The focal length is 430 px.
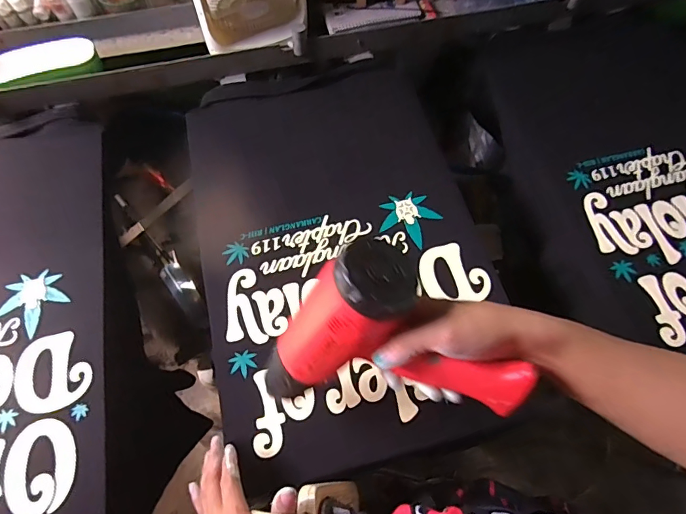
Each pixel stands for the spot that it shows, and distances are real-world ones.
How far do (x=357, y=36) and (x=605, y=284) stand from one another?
0.606 m

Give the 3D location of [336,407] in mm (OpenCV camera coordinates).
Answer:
(-8, 188, 539)

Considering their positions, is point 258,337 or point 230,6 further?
point 230,6

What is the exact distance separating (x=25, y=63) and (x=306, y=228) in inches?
24.50

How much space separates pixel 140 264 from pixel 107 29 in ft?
2.229

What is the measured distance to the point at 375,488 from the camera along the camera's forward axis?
2.538 feet

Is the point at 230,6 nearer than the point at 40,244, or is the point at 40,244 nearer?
the point at 40,244

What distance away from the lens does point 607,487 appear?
1334 mm

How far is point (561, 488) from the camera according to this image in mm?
1426

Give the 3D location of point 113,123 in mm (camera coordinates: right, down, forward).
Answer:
(-726, -424, 1365)

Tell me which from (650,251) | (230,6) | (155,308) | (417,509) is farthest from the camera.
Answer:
(155,308)

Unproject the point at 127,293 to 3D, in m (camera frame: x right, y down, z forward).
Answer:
(-0.349, 0.059, 0.697)

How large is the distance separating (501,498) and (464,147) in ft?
3.933

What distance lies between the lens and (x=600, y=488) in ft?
4.435

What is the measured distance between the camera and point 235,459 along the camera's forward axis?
1.536ft

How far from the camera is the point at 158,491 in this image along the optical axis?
613mm

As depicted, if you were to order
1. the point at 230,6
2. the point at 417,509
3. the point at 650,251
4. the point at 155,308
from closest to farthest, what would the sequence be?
the point at 417,509 → the point at 650,251 → the point at 230,6 → the point at 155,308

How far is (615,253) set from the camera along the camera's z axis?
0.639m

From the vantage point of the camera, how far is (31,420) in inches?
21.13

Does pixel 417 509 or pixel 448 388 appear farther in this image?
pixel 417 509

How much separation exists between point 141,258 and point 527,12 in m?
1.210

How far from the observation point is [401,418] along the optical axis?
53.3 centimetres

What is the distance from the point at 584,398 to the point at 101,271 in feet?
2.049
